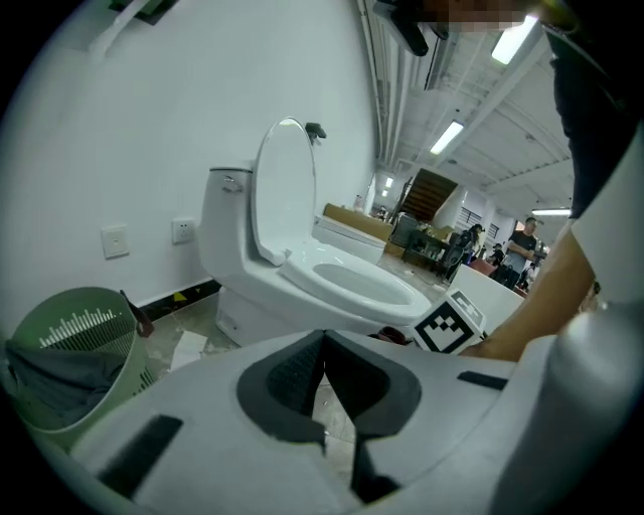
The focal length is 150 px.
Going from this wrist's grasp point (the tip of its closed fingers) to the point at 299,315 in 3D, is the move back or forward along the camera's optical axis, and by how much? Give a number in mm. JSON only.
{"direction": "forward", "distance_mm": 215}

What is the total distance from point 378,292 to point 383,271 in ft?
0.315

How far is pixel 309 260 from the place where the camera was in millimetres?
477

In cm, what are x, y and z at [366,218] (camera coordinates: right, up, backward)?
(52.2, 45.1, -167.9)

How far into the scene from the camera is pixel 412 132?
2.451m

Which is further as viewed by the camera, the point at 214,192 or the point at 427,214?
the point at 427,214

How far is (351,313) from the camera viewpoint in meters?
0.293

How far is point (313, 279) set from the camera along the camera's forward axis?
1.033ft

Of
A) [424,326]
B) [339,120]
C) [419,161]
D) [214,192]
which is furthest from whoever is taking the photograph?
[419,161]

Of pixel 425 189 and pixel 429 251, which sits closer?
pixel 429 251

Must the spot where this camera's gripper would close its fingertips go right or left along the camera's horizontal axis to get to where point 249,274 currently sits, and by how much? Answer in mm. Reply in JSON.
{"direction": "left", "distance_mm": 179}

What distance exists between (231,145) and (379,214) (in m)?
5.135

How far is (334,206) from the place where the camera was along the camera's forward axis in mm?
1792

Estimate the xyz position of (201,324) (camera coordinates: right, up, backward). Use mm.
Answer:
(-515, -287, -523)

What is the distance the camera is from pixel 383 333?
0.238 m

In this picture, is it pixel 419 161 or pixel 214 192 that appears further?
pixel 419 161

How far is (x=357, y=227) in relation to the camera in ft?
5.672

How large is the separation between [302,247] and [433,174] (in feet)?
17.078

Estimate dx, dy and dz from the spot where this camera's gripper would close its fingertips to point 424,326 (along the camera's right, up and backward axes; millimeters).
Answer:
(117, -31, -46)

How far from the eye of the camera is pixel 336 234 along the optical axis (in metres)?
1.194

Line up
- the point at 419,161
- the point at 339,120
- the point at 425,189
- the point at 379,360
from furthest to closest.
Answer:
the point at 425,189
the point at 419,161
the point at 339,120
the point at 379,360

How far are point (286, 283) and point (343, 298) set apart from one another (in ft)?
0.426

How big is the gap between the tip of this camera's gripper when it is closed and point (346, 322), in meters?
0.207

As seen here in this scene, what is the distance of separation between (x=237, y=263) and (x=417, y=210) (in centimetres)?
552.1

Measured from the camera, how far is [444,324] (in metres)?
0.140

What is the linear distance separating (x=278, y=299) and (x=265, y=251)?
121 millimetres

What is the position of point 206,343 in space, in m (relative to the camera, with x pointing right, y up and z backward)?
(-0.445, -0.334, -0.460)
